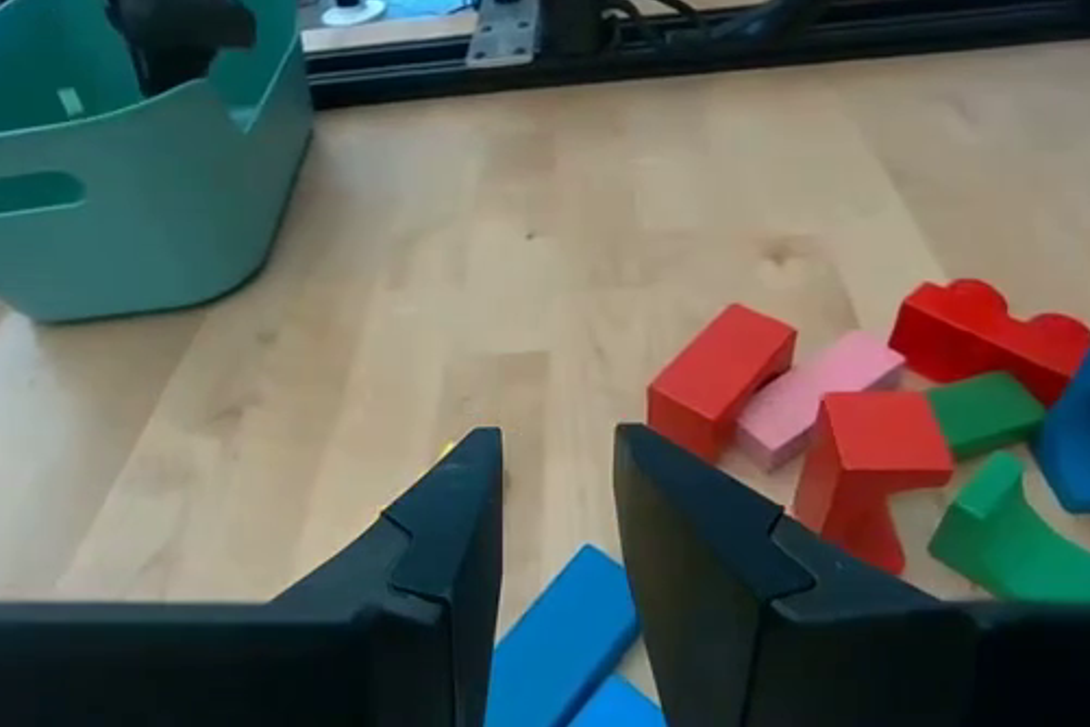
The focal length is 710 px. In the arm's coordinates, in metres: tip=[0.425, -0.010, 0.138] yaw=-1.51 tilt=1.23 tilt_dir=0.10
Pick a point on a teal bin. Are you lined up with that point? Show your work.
Teal bin: pixel (103, 196)
Spot straight below the gripper: below the picture
Gap right in the picture ≈ -0.198 m
Gap up in the picture ≈ 0.223 m
Picture right, in the arm's axes = (cos(yaw), sin(yaw)) = (cos(-1.51), sin(-1.51)) = (0.061, -0.998)
Picture up, in the arm's axes = (-sin(yaw), cos(yaw)) = (0.998, 0.061)
Move = gap right × picture right + gap up × picture up = -0.198 × (0.061, -0.998) + 0.223 × (0.998, 0.061) = (0.210, 0.211) m
Goal = tip + move = (0.425, -0.010) + (0.210, 0.211) = (0.635, 0.201) m
Length of the move = √(0.210² + 0.211²) = 0.298 m
Lined up (within 0.02 m)? 0.298 ≥ 0.02, so no
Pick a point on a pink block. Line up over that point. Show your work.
Pink block: pixel (858, 364)
Spot straight below the gripper: below the picture
Gap right in the picture ≈ 0.123 m
Gap up in the picture ≈ 0.140 m
Picture right, in the arm's axes = (cos(yaw), sin(yaw)) = (cos(-1.51), sin(-1.51)) = (0.061, -0.998)
Picture up, in the arm's axes = (-sin(yaw), cos(yaw)) = (0.998, 0.061)
Move = gap right × picture right + gap up × picture up = 0.123 × (0.061, -0.998) + 0.140 × (0.998, 0.061) = (0.147, -0.114) m
Goal = tip + move = (0.425, -0.010) + (0.147, -0.114) = (0.572, -0.124) m
Length of the move = √(0.147² + (-0.114)²) = 0.186 m
Lined up before the move (within 0.02 m)? 0.186 ≥ 0.02, so no
